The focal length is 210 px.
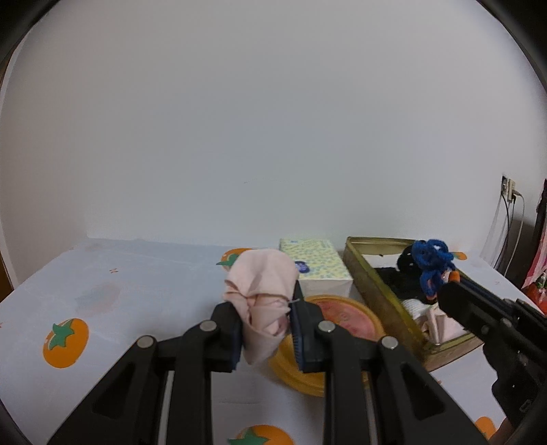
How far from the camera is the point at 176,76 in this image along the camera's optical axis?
298 mm

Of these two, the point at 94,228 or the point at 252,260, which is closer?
the point at 252,260

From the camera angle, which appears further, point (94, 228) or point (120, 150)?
point (94, 228)

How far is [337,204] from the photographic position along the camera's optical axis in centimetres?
40.1

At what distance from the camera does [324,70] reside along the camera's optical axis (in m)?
0.297

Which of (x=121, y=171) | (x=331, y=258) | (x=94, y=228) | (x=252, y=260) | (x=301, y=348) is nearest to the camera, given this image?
(x=301, y=348)

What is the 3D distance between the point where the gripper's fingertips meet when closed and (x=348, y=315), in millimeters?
98

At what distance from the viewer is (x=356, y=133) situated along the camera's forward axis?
0.346 meters

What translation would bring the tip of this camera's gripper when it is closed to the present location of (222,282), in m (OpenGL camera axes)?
(-0.070, -0.043, -0.175)

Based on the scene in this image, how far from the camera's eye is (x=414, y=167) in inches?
14.35

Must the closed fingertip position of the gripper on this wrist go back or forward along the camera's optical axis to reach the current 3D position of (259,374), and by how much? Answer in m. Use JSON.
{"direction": "forward", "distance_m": 0.031}

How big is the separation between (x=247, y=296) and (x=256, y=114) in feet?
1.122

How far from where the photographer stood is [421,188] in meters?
0.382

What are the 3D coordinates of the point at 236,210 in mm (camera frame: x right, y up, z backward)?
(-63, 41, -406)

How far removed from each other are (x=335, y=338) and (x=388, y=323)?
18.9 cm

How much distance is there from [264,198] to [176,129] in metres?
0.222

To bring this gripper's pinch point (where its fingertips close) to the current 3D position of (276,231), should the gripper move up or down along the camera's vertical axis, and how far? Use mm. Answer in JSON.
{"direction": "up", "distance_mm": 34}

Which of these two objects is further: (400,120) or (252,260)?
(400,120)

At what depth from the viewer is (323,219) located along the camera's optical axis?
41.4 centimetres

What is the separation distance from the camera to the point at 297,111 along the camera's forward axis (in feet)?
1.096

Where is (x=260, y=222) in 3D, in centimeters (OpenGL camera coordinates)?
(-1.7, 1.8, -41.5)

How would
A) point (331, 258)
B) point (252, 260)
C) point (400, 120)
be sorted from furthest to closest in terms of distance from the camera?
point (400, 120)
point (331, 258)
point (252, 260)

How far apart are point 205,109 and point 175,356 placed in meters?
0.391

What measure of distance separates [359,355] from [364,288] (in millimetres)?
240

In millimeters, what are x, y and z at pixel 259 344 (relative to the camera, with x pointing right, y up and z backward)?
(-4, -53, -88)

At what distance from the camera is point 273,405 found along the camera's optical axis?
0.130 metres

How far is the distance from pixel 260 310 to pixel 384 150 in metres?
0.408
